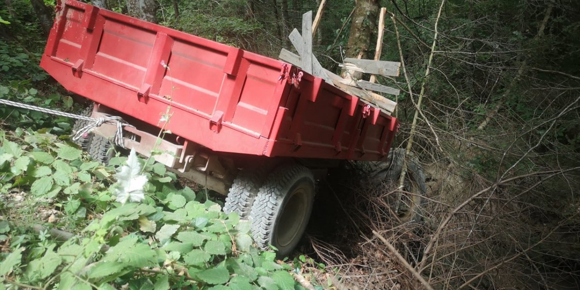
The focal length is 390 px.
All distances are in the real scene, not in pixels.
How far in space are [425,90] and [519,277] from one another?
3.49 m

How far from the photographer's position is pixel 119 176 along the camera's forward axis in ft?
7.64

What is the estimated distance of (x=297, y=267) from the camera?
394 cm

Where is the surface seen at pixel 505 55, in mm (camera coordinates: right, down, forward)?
(4131, -1716, 7488)

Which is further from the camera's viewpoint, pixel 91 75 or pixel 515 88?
pixel 515 88

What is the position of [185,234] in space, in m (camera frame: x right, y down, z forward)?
(-0.70, 0.60, 2.60)

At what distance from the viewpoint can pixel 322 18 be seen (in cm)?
1327

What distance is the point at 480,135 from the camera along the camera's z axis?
20.6 ft

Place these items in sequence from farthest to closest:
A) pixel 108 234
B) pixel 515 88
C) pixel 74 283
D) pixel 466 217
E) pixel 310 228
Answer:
pixel 515 88, pixel 310 228, pixel 466 217, pixel 108 234, pixel 74 283

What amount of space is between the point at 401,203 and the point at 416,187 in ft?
2.01

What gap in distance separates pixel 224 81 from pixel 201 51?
1.20 feet

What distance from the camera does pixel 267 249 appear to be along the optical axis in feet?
12.0

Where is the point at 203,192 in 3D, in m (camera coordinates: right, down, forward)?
(-0.96, 0.53, 4.34)

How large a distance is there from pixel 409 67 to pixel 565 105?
2.76 m

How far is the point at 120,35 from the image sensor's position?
3.61 metres

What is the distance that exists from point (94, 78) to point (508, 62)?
8037mm

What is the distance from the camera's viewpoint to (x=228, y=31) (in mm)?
8500

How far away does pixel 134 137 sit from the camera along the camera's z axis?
11.9ft

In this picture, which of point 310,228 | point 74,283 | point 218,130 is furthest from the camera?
point 310,228

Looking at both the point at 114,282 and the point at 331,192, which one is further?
the point at 331,192

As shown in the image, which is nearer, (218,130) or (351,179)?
(218,130)

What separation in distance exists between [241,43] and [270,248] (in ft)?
19.9

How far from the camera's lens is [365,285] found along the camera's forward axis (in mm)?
4043
